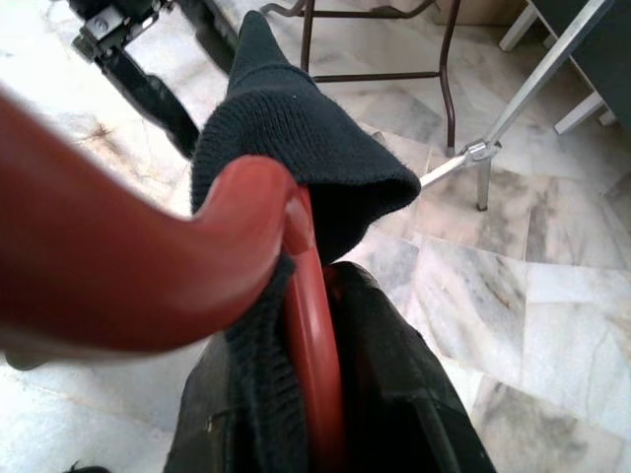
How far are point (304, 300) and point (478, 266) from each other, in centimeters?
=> 109.2 centimeters
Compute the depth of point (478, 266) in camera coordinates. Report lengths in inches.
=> 41.7 inches
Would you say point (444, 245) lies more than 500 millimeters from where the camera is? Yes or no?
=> yes
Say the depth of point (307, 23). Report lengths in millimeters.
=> 958 millimeters
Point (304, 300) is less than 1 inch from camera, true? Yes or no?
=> no
